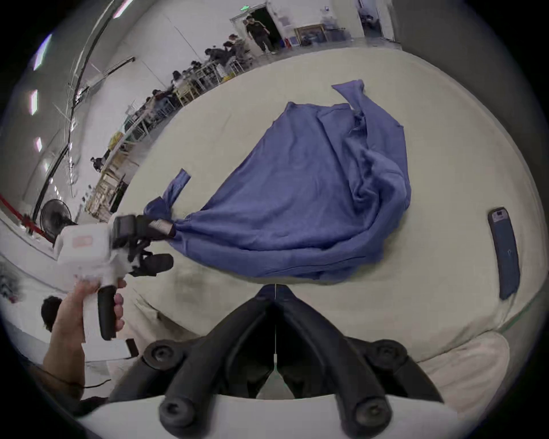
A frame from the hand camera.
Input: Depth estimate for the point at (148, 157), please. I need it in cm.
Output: 84.9 centimeters.
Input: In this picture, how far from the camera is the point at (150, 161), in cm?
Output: 76.0 centimeters.
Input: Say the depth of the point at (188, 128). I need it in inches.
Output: 26.7 inches.
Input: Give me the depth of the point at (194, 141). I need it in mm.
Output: 541 millimeters.
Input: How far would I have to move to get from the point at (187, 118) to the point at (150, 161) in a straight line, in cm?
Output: 35.2 centimeters.
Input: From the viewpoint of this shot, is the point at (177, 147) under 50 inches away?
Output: Yes.
